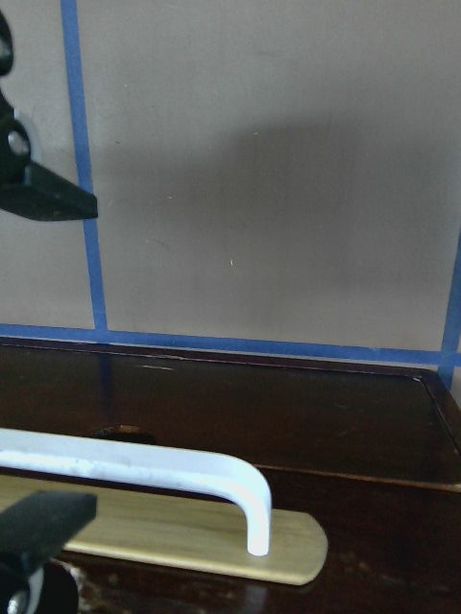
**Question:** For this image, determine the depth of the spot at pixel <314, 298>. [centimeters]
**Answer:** 30.7

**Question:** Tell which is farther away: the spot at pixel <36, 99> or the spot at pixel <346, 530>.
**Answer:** spot at pixel <36, 99>

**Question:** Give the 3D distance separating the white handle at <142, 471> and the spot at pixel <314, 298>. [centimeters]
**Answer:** 18.2

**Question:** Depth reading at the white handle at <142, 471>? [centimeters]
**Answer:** 16.4

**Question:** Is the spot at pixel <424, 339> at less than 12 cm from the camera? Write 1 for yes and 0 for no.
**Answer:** 0

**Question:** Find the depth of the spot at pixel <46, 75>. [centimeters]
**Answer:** 29.2

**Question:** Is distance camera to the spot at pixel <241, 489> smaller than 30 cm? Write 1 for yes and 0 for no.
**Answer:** 1

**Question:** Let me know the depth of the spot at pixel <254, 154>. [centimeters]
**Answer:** 28.7

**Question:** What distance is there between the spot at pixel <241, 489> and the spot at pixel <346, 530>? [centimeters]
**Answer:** 5.2

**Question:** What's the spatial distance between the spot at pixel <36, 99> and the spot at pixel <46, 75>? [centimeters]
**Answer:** 1.7

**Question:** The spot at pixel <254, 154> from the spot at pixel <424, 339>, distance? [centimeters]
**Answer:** 16.6

